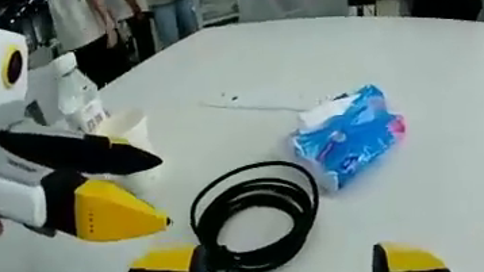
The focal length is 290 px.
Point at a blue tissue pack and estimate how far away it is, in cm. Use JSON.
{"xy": [350, 134], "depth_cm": 30.0}
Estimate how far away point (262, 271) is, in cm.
20.8
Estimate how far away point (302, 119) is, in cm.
27.7
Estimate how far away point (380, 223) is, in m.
0.234
